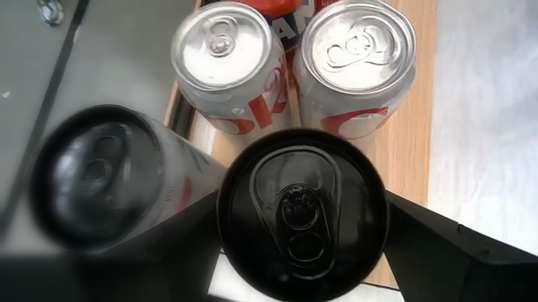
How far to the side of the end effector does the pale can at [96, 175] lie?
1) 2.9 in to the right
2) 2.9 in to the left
2
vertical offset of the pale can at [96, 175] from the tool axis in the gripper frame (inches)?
0.6 in up.
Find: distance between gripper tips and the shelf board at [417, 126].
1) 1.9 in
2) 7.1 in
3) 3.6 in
2
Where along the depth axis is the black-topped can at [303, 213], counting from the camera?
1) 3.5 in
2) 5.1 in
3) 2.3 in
1
